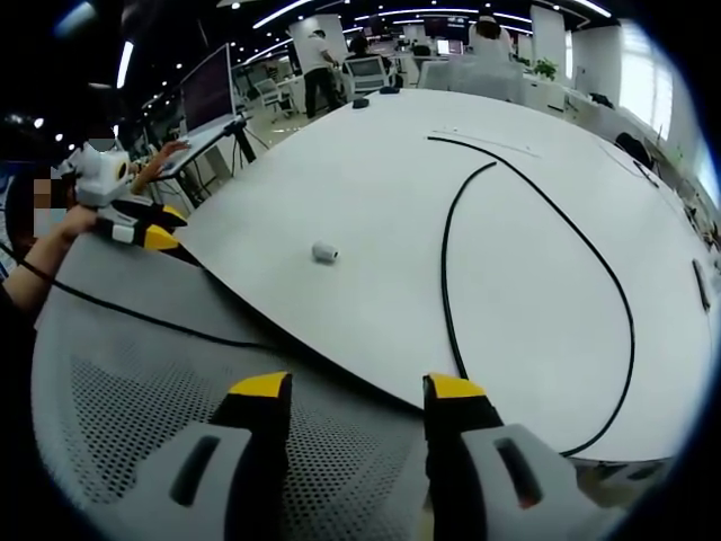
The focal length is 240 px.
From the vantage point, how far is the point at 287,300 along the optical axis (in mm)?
281

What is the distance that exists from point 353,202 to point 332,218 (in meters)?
0.046

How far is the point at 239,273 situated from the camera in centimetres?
32.7

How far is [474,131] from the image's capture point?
49.0cm

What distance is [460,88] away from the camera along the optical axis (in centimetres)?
93.6

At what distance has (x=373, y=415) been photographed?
0.175 m

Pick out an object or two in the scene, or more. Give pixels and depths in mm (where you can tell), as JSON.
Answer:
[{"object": "mesh chair", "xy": [125, 406]}, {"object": "cable", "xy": [444, 271]}, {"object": "gland", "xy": [323, 251], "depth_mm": 297}]

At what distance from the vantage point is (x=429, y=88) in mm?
977

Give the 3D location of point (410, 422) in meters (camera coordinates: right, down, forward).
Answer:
(0.044, 0.130, 0.175)

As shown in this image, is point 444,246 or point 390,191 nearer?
point 444,246

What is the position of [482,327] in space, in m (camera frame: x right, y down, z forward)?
(0.124, 0.055, 0.215)

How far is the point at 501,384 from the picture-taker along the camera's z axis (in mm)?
176

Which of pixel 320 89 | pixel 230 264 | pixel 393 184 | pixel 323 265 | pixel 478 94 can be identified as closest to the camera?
pixel 323 265

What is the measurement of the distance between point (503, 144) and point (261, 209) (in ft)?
1.838

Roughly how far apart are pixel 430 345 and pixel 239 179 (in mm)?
599

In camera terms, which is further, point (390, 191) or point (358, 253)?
point (390, 191)

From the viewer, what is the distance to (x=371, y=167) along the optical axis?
433mm

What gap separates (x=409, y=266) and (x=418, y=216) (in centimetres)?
9.0
